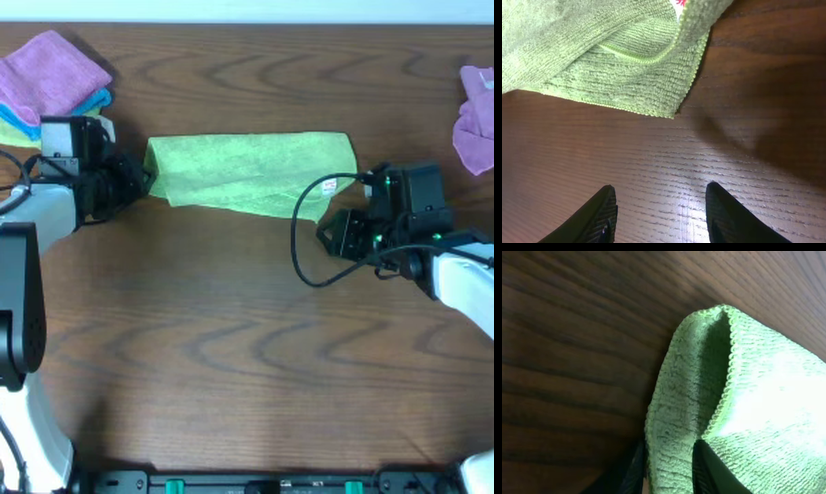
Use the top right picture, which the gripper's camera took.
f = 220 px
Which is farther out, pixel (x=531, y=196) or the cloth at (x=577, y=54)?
pixel (x=531, y=196)

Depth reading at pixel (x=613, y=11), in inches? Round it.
5 in

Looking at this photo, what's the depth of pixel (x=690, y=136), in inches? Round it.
5 in

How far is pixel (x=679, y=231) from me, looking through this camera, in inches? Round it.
5 in

